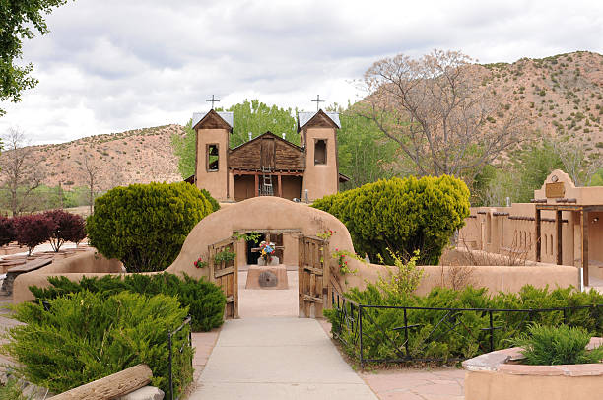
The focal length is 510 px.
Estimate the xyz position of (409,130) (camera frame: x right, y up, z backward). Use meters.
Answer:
(7.01, 4.52, -33.38)

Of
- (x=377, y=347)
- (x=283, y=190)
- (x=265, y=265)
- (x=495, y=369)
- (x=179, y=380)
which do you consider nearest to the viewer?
(x=495, y=369)

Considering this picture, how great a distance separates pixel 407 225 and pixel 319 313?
11.4ft

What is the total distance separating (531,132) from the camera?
2938cm

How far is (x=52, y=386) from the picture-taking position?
6262mm

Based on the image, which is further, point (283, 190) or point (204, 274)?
point (283, 190)

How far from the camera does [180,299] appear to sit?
11.7m

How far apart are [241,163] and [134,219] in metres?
17.4

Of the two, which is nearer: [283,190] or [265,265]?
[265,265]

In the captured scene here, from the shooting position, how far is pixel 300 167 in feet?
105

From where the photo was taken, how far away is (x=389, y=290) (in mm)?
11859

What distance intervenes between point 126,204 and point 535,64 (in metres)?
77.2

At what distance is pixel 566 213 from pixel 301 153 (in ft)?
50.6

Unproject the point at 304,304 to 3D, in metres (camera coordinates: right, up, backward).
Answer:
(0.09, -2.82, -13.80)

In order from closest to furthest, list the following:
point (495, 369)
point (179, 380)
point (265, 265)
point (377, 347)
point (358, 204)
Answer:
point (495, 369) < point (179, 380) < point (377, 347) < point (358, 204) < point (265, 265)

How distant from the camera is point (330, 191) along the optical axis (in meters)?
31.4

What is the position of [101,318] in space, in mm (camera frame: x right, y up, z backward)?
(-2911, -1732, -7488)

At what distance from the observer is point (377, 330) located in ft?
29.0

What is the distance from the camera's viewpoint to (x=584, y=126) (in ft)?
214

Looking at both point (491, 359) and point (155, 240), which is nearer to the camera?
point (491, 359)

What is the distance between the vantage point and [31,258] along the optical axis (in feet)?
74.0

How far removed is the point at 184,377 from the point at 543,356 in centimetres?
489

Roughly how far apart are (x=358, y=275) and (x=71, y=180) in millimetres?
69558
